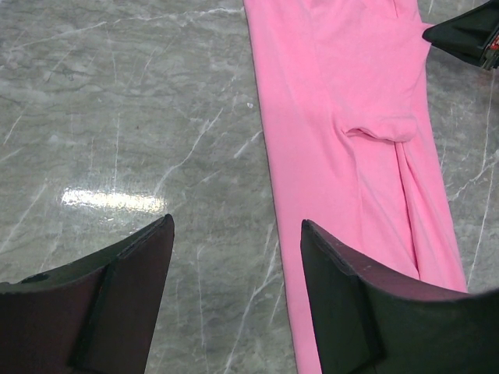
The pink cloth at (340, 62) sits 33.0 cm from the gripper's fingertips.
